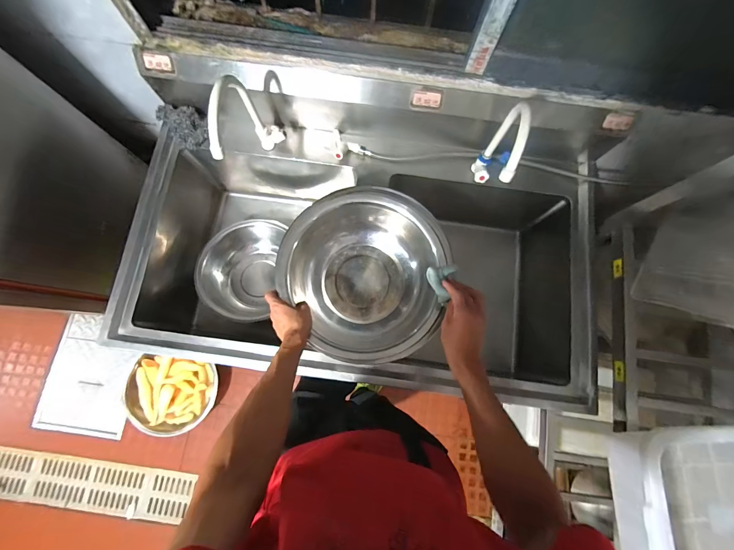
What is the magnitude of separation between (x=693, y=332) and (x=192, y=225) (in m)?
1.60

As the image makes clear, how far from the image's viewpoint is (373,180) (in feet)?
2.82

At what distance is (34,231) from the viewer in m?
0.85

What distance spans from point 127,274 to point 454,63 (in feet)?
3.10

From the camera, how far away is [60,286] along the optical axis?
921mm

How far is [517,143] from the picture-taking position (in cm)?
56.6

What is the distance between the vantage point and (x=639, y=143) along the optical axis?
2.713 feet

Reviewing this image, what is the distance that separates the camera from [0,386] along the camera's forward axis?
4.925 feet

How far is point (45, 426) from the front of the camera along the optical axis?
1.44 metres

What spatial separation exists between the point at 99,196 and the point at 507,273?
134.0cm

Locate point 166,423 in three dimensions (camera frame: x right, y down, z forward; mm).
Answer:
(-878, 651, 1370)

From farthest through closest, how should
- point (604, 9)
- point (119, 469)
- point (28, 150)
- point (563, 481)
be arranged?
point (119, 469) → point (563, 481) → point (28, 150) → point (604, 9)

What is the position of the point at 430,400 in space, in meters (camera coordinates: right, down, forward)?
(0.161, 0.316, 0.787)

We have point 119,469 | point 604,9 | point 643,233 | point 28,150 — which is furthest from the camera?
point 119,469

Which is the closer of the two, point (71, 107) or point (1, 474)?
point (71, 107)

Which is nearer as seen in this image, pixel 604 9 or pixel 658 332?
pixel 604 9

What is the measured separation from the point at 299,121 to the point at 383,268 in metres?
0.48

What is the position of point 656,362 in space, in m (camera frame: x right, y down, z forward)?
(0.985, 0.298, 1.063)

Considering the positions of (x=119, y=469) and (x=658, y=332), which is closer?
(x=658, y=332)

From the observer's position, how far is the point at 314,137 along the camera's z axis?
908 mm

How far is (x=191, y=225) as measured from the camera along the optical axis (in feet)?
3.21

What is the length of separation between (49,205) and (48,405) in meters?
1.14

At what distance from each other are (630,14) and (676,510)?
3.263 feet
